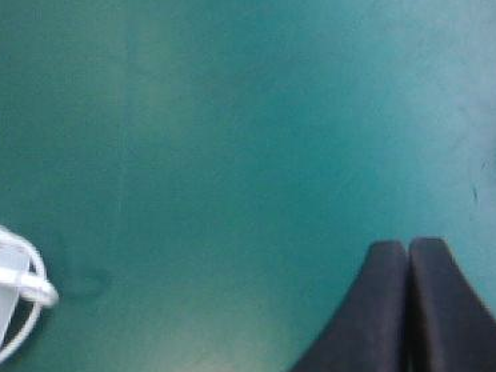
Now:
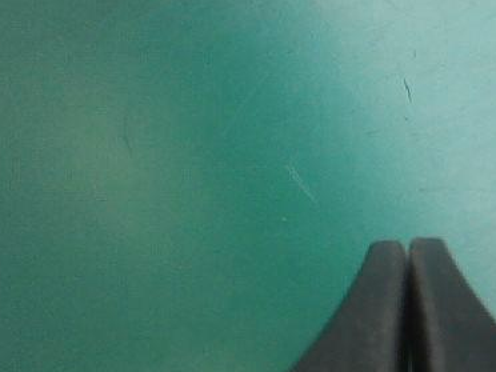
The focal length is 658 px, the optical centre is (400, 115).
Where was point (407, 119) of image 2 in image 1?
[469, 217]
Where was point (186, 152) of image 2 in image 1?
[298, 215]
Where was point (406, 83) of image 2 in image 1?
[471, 187]
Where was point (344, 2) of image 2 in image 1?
[430, 109]
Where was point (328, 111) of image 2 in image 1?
[409, 200]
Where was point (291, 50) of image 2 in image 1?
[385, 143]
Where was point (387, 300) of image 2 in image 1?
on the gripper
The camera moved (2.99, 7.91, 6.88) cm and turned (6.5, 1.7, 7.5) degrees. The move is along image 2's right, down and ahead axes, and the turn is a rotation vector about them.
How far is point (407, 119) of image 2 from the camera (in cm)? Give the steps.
Match in image 1: (469, 217)
Lens distortion: small
Without the rotation = (469, 217) rotated by (-6.5, -1.7, -7.5) degrees = (469, 286)
Shift in y = 286 − 119 = 167 px
Pixels from centre = 286 − 115 = 171 px
Depth = (focal length × move down − pixels from centre × move ahead) ÷ shift = (658 × 7.91 − 171 × 6.88) ÷ 167 = (5204.78 − 1176.48) ÷ 167 = 4028.3 ÷ 167 = 24.1 cm
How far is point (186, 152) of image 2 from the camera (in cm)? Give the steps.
Match in image 1: (298, 215)
Lens distortion: small
Without the rotation = (298, 215) rotated by (-6.5, -1.7, -7.5) degrees = (294, 308)
Shift in y = 308 − 152 = 156 px
Pixels from centre = 308 − 115 = 193 px
Depth = (focal length × move down − pixels from centre × move ahead) ÷ shift = (658 × 7.91 − 193 × 6.88) ÷ 156 = (5204.78 − 1327.84) ÷ 156 = 3876.94 ÷ 156 = 24.9 cm
